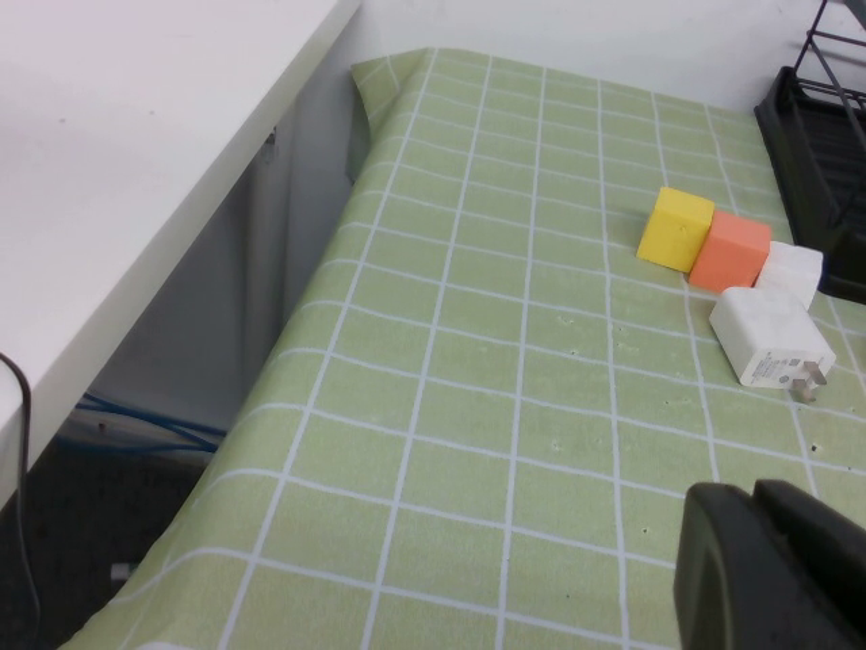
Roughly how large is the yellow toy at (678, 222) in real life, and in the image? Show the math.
True span ≈ 4.6 cm
Edges: (664, 266), (688, 194)
Span in pixels = sqrt((688 - 664)^2 + (266 - 194)^2) = 76 px
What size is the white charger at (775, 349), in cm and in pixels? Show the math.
True span ≈ 7.1 cm
Edges: (735, 287), (807, 399)
Span in pixels = sqrt((807 - 735)^2 + (399 - 287)^2) = 133 px
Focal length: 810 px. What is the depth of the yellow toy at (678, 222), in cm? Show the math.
Depth = focal length * true span / span in pixels = 810 * 4.6 / 76 = 49.0 cm
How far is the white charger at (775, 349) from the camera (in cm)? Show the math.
Depth = focal length * true span / span in pixels = 810 * 7.1 / 133 = 43.2 cm
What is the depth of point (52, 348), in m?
0.35
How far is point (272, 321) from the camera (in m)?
0.87
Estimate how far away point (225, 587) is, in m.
0.30
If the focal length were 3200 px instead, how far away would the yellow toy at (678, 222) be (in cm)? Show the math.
Depth = focal length * true span / span in pixels = 3200 * 4.6 / 76 = 193.7 cm
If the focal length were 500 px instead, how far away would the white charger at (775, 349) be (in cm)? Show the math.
Depth = focal length * true span / span in pixels = 500 * 7.1 / 133 = 26.7 cm
